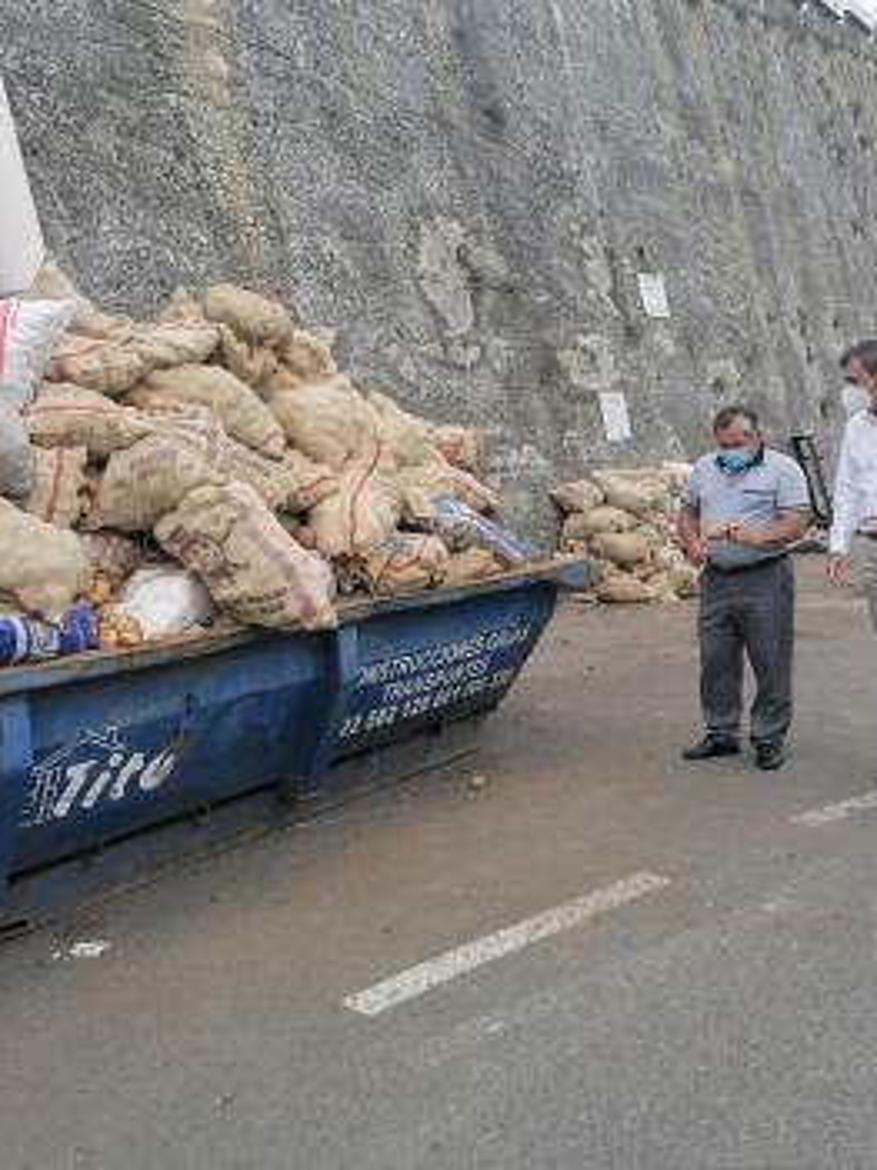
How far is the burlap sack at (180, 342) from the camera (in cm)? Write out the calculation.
Endpoints: (129, 344), (220, 336)
Actual size ≈ 38.4 cm
Size in the image = sqrt((220 - 129)^2 + (344 - 336)^2) = 91 px
Focal length ≈ 1390 px
Distance = focal length * actual size / size in the image = 1390 * 38.4 / 91 = 586.5 cm
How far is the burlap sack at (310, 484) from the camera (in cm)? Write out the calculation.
Endpoints: (292, 448), (292, 512)
Actual size ≈ 25.9 cm
Size in the image = 512 - 448 = 64 px
Distance = focal length * actual size / size in the image = 1390 * 25.9 / 64 = 562.5 cm
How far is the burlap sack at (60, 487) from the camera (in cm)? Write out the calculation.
Endpoints: (60, 446), (60, 528)
Actual size ≈ 29.0 cm
Size in the image = 528 - 446 = 82 px
Distance = focal length * actual size / size in the image = 1390 * 29.0 / 82 = 491.6 cm
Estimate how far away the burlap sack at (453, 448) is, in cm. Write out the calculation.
Endpoints: (461, 424), (461, 469)
Actual size ≈ 23.8 cm
Size in the image = 469 - 424 = 45 px
Distance = focal length * actual size / size in the image = 1390 * 23.8 / 45 = 735.2 cm
